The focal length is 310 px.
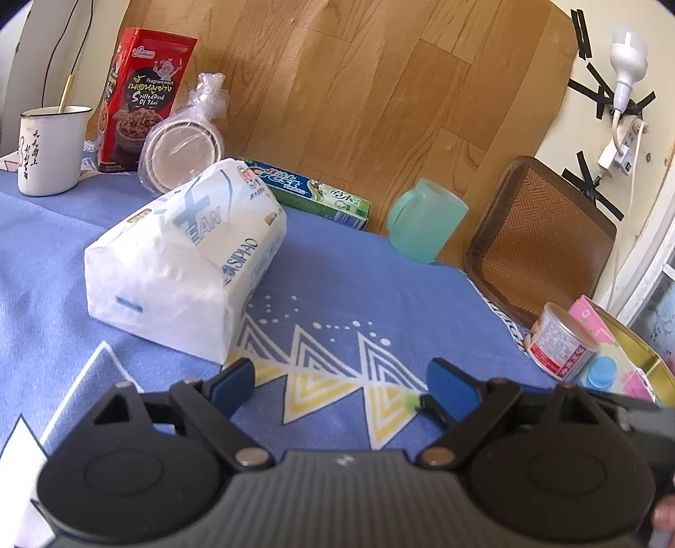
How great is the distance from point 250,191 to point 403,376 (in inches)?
6.29

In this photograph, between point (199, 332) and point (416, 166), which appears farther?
point (416, 166)

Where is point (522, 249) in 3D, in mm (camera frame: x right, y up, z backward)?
(313, 71, -491)

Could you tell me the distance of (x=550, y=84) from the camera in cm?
36.0

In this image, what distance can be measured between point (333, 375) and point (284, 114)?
1.311 ft

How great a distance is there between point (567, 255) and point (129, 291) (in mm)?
654

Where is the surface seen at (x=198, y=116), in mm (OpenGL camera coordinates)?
(-161, 190, -278)

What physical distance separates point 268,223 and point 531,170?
1.485 feet

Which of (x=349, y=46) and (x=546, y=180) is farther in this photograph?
(x=546, y=180)

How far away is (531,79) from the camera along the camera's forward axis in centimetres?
36.1

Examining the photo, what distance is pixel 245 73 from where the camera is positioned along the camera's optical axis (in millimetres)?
373

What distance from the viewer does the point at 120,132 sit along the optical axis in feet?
0.894

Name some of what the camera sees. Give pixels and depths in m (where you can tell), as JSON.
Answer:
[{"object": "white enamel cup", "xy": [48, 150]}, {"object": "red snack box", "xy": [143, 100], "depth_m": 0.267}, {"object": "toothpaste box", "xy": [312, 192], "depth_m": 0.412}, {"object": "green mug", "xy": [425, 219], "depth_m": 0.392}, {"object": "blue tablecloth", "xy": [346, 287], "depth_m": 0.273}]

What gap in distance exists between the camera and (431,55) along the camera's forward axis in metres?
0.358

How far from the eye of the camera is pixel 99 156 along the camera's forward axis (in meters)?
0.282

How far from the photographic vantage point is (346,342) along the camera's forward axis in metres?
0.209

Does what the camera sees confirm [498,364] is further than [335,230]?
No

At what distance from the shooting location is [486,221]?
1.562 feet
